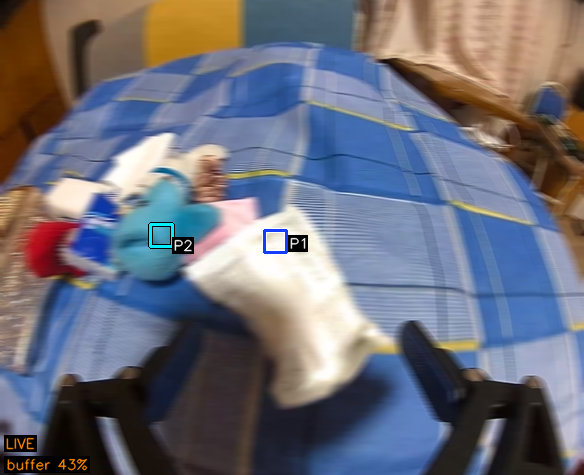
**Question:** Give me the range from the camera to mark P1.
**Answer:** 14.6 centimetres

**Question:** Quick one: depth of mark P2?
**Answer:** 13.5 centimetres

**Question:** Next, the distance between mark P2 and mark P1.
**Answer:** 7.1 centimetres

